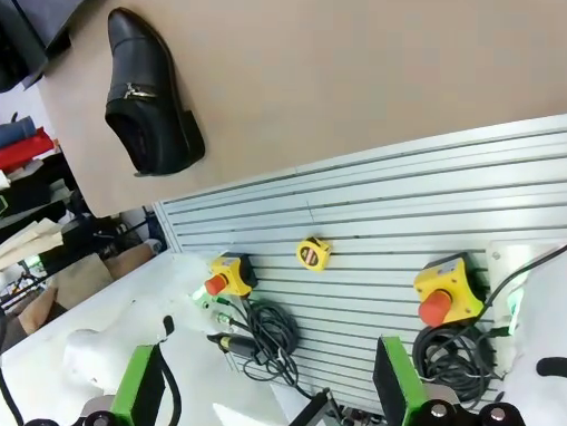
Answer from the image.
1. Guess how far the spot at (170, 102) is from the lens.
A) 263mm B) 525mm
B
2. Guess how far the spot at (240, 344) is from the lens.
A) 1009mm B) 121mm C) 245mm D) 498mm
A
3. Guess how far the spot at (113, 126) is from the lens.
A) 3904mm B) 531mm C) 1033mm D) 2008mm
B
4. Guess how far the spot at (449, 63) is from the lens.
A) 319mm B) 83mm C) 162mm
A
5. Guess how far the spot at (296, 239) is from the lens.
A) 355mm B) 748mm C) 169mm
B
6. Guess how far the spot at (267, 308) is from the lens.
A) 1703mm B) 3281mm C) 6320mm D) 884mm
D
